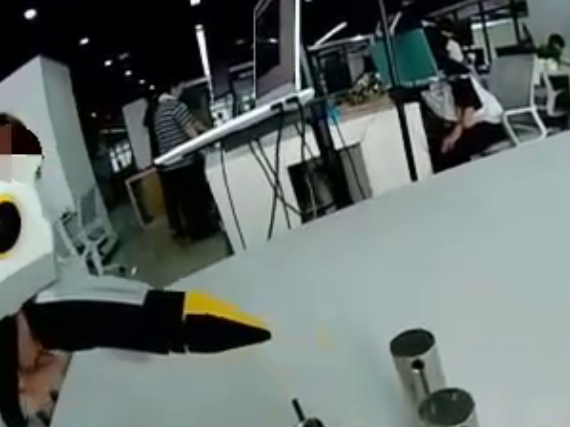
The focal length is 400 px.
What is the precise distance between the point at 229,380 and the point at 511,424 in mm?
205

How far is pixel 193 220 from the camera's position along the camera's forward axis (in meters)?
3.797

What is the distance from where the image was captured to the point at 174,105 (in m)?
3.302

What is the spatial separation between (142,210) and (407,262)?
489.7 centimetres

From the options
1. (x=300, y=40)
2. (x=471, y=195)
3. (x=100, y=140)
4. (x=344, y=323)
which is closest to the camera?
(x=344, y=323)

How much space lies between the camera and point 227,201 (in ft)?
6.977

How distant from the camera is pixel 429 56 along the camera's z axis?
5.388 ft

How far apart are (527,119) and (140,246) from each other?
3.935 meters

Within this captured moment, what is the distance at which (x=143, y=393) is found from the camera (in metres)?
0.314

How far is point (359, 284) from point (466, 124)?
216.8cm

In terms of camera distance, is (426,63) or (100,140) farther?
(100,140)

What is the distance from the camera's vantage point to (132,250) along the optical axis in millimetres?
4288

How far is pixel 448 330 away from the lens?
249mm

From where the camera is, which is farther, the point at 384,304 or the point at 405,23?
the point at 405,23

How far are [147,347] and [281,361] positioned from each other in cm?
12.2

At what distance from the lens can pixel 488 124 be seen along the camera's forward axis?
7.123ft

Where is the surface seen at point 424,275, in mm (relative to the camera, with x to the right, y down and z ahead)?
(120, 54, 332)

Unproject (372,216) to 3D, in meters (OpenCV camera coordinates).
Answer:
(0.114, 0.004, 0.519)

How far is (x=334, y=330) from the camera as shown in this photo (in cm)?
30.2

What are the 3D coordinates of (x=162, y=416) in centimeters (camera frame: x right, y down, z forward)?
(-10.5, 14.5, 27.4)

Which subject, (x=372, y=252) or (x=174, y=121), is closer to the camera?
(x=372, y=252)

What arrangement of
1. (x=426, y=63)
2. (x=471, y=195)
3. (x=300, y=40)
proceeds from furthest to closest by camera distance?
(x=426, y=63) > (x=300, y=40) > (x=471, y=195)

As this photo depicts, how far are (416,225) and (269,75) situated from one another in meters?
0.477
